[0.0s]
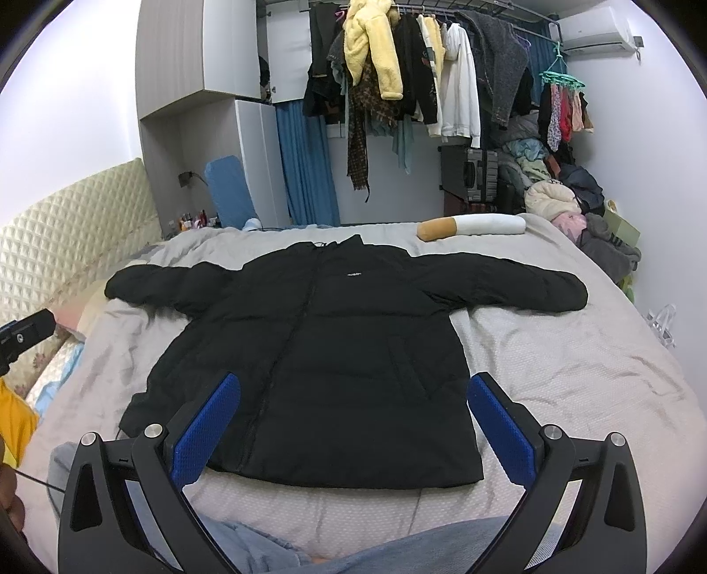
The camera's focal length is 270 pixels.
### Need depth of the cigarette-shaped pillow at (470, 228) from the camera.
0.81 meters.

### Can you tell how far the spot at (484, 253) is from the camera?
0.72 meters.

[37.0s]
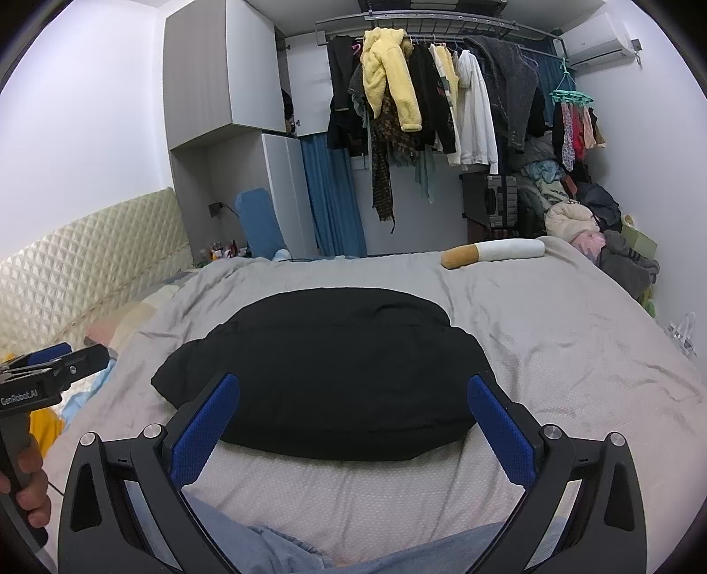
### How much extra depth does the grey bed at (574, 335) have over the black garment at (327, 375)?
0.08 meters.

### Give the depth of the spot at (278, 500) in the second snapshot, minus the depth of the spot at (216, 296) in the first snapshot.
-0.30 meters.

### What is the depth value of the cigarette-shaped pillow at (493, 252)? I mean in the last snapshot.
0.83 meters.

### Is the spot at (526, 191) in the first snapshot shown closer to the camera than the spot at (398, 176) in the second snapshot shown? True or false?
True.

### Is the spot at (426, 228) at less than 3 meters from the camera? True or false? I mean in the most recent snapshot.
True.

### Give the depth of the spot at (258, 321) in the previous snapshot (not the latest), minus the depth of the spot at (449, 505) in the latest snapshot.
0.26 meters.

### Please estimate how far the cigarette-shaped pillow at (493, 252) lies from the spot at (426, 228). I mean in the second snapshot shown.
1.56 meters.

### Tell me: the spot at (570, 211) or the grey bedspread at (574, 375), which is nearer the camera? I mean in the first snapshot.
The grey bedspread at (574, 375).

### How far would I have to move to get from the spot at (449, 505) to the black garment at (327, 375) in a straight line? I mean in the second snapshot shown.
0.24 meters.

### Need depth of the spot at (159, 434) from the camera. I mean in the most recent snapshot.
0.06 meters.

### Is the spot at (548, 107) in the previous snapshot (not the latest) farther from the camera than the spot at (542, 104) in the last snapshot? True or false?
False.

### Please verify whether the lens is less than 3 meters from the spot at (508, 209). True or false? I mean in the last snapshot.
True.

